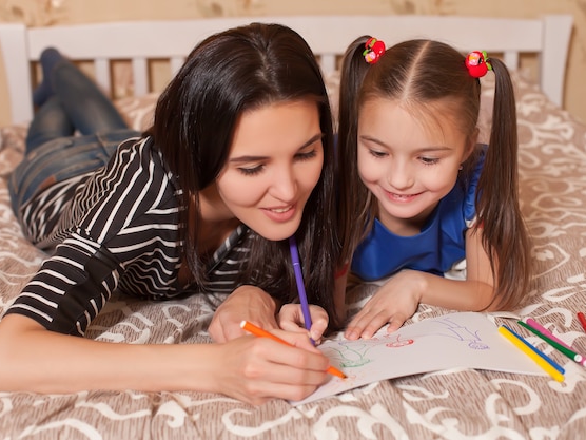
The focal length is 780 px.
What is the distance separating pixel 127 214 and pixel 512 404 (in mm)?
578

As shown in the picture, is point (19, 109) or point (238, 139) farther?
point (19, 109)

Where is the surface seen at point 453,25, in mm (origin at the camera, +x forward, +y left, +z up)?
(2329, -479, 578)

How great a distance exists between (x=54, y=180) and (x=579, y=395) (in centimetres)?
117

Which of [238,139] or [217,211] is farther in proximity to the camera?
[217,211]

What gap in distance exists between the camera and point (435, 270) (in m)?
1.46

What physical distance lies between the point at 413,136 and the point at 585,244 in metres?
0.49

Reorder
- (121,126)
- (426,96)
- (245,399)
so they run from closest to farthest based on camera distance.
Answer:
(245,399)
(426,96)
(121,126)

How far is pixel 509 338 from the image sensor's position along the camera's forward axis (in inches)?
42.1

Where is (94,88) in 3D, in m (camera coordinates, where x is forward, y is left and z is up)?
(2.12, 0.54, 0.36)

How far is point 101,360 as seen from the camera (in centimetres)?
98

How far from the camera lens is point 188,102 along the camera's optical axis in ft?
3.42

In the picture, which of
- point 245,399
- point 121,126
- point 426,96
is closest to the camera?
point 245,399

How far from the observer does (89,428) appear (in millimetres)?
902

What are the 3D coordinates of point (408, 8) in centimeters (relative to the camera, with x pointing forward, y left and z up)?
(239, -35, 65)

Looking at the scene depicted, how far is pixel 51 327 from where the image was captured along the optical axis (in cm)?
103

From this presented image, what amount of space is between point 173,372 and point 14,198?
96cm

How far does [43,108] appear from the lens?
2.11 metres

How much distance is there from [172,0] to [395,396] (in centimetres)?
170

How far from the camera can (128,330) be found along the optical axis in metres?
1.18

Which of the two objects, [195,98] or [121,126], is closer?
[195,98]

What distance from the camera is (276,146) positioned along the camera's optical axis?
1018mm

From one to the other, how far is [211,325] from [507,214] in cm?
51
